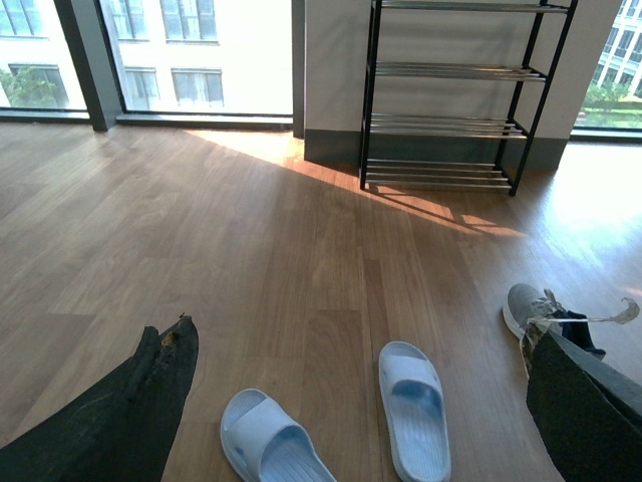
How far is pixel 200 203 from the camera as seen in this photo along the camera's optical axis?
3.935 ft

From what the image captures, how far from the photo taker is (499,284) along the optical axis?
89.1 centimetres

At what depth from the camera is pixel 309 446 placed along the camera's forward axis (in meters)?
0.566

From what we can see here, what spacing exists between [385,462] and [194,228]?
75.5 centimetres

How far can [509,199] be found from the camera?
1238 mm

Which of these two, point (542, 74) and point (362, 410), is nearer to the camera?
point (362, 410)

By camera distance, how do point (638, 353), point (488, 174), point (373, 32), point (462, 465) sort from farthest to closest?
1. point (488, 174)
2. point (373, 32)
3. point (638, 353)
4. point (462, 465)

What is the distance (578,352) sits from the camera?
0.085 m

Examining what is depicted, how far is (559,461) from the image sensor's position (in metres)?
0.085

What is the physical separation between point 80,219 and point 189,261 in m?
0.411

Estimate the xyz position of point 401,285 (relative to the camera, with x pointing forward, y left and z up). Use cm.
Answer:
(88.6, -18.0, -8.7)

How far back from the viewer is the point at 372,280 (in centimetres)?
89.8

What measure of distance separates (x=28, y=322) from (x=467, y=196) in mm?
1184

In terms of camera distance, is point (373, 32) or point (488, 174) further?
point (488, 174)

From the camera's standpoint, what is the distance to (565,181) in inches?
53.27

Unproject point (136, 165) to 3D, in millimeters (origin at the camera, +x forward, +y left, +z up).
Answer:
(1435, 661, 292)

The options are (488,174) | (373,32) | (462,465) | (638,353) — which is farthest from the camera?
(488,174)

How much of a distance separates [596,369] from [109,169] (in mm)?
1577

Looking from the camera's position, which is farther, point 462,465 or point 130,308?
point 130,308

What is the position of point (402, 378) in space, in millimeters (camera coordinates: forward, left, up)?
(655, -135, -216)

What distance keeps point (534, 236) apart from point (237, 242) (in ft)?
2.564

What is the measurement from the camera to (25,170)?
54.61 inches

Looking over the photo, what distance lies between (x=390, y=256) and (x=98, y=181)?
0.998 meters
